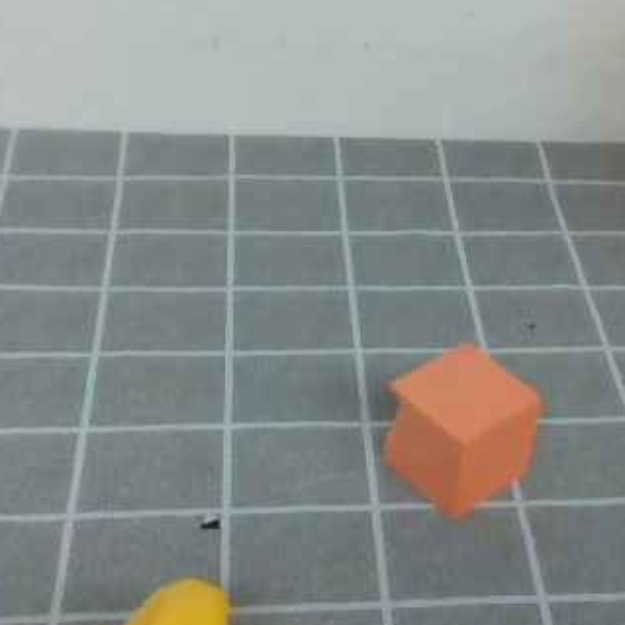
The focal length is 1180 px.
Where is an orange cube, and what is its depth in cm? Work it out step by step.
Position in the image: (465, 424)
Edge pixels: (401, 376), (518, 477)
Size in the image = sqrt((518 - 401)^2 + (477 - 376)^2) = 155 px
True size ≈ 5.4 cm
Depth = focal length * true size / size in the image = 1180 * 5.4 / 155 = 41.1 cm
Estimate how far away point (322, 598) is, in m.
0.367
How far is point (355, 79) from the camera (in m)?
0.565
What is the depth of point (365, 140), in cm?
58.5
